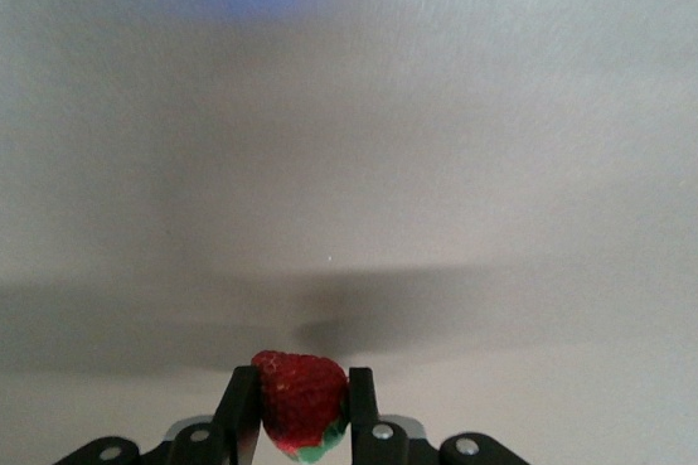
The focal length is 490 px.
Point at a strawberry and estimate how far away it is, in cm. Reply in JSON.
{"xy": [303, 387], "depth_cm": 15.0}
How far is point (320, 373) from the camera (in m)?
0.155
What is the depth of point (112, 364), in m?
0.180
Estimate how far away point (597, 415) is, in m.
0.211
